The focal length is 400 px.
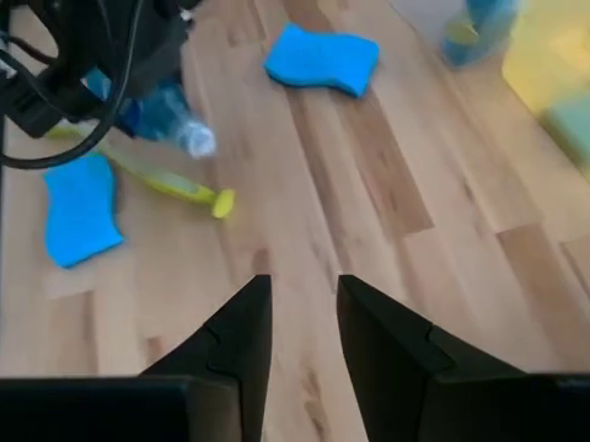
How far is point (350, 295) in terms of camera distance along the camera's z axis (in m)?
0.091

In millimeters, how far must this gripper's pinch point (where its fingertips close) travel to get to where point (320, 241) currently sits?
245

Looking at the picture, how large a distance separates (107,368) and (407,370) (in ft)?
1.080

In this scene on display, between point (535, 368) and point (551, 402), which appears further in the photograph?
point (535, 368)

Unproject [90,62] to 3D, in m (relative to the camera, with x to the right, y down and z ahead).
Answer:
(-0.143, -0.111, 0.270)

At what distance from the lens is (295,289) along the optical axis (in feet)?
1.112

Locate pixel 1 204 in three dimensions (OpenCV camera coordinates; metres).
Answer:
(-0.307, -0.017, 0.397)

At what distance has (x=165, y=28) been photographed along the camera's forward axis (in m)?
0.246

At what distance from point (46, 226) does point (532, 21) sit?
19.26 inches

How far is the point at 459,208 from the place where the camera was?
13.99 inches

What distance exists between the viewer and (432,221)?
35.2 centimetres

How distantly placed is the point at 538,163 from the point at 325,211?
0.194 metres

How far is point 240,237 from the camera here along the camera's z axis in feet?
1.185

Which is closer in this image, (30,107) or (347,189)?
(30,107)

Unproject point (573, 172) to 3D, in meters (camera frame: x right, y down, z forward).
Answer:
(0.242, -0.042, 0.359)

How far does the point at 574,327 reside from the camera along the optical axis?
31.1cm

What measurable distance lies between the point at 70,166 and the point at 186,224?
5.46 inches

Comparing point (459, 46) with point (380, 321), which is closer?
point (380, 321)

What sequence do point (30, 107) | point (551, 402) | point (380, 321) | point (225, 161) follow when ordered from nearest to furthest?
1. point (551, 402)
2. point (380, 321)
3. point (30, 107)
4. point (225, 161)

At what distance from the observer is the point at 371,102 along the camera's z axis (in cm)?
40.6

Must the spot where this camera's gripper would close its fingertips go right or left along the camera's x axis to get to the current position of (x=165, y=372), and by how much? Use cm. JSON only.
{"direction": "left", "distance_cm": 2.3}

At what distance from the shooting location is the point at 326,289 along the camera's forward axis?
0.337 meters

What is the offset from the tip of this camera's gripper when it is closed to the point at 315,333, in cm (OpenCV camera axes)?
(1.2, 7.2, 21.4)

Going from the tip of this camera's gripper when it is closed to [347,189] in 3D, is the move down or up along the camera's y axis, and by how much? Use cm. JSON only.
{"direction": "up", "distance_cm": 4.7}

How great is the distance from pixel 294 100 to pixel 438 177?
0.536 feet

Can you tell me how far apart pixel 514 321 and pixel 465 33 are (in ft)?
0.865

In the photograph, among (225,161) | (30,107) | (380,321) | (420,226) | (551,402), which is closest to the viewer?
(551,402)
